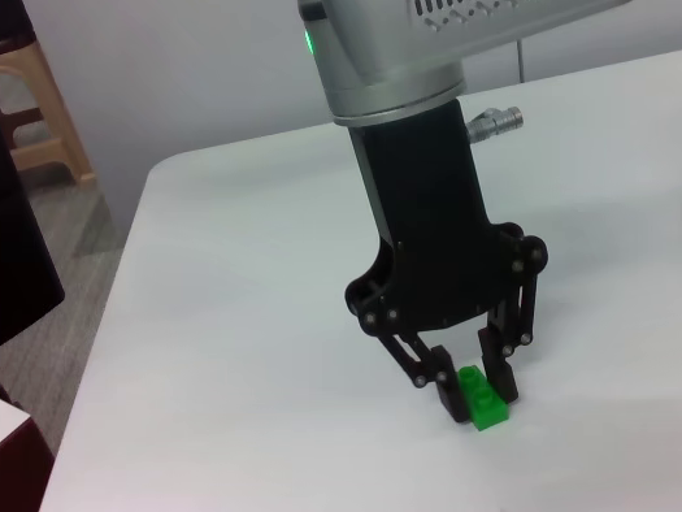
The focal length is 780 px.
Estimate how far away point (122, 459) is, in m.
0.38
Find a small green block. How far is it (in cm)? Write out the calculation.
Location: (489, 411)
Edge pixels: (470, 366), (494, 424)
Apparent span = √((494 - 470)² + (424 - 366)²) = 63 px
True span ≈ 2.9 cm
Distance = focal length · true span / apparent span = 780 · 2.9 / 63 = 35.9 cm
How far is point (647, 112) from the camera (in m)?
0.58
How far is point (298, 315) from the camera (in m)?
0.45
